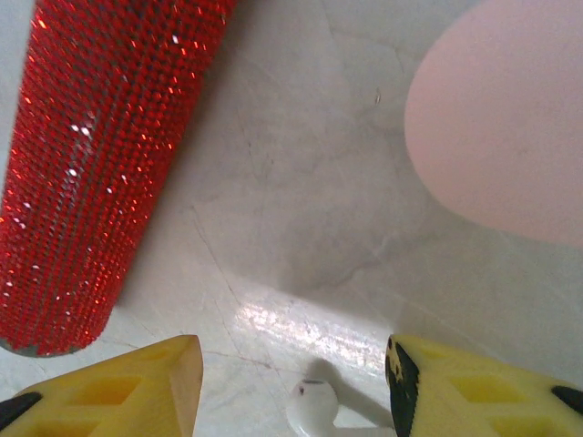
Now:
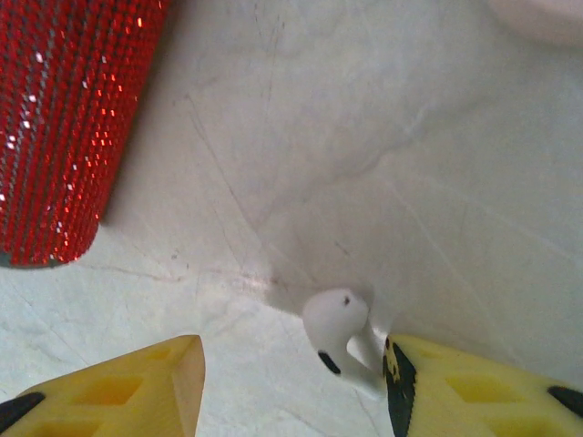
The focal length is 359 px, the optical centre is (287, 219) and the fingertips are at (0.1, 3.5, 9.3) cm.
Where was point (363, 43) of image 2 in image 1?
[337, 182]
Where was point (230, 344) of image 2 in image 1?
[228, 417]
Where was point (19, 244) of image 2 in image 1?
[44, 337]
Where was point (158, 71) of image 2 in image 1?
[168, 186]
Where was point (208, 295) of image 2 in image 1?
[209, 373]
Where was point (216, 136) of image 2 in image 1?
[216, 241]
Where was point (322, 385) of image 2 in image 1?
out of view
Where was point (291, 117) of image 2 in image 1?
[280, 233]
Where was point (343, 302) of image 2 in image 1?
[325, 390]
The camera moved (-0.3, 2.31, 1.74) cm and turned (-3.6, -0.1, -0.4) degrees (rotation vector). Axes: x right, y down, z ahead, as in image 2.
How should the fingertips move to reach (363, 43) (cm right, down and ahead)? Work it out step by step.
In image 1: (337, 182)
Lens distortion: small
Without the rotation = (337, 182) rotated by (3.6, 0.1, 0.4) degrees = (338, 159)
Parallax in y = 159 − 43 = 116 px
Pixels from centre = 159 − 219 = -60 px
Depth = (focal length × move down − pixels from centre × move ahead) / parallax = (359 × 2.31 − (-60) × 1.74) / 116 = (829.29 − (-104.4)) / 116 = 933.69 / 116 = 8.0 cm
Right of the camera = (x − centre x) × depth / focal length = (363 − 287) × 8.0 / 359 = 1.7 cm
Down from the camera = (y − centre y) × depth / focal length = (43 − 219) × 8.0 / 359 = -3.9 cm
From the fingertips = (right, down, depth) − fingertips = (1.7, -3.9, 8.0) − (0.1, 3.5, 9.3) = (1.6, -7.4, -1.3) cm
Between the fingers? no
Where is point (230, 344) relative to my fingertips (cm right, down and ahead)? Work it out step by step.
In image 1: (228, 417)
Lens distortion: small
Without the rotation = (228, 417) rotated by (3.6, 0.1, 0.4) degrees = (229, 388)
Parallax in y = 388 − 344 = 44 px
Pixels from centre = 388 − 219 = 169 px
Depth = (focal length × move down − pixels from centre × move ahead) / parallax = (359 × 2.31 − 169 × 1.74) / 44 = (829.29 − 294.06) / 44 = 535.23 / 44 = 12.2 cm
Right of the camera = (x − centre x) × depth / focal length = (230 − 287) × 12.2 / 359 = -1.9 cm
Down from the camera = (y − centre y) × depth / focal length = (344 − 219) × 12.2 / 359 = 4.2 cm
From the fingertips = (right, down, depth) − fingertips = (-1.9, 4.2, 12.2) − (0.1, 3.5, 9.3) = (-2.0, 0.7, 2.9) cm
Between the fingers? no
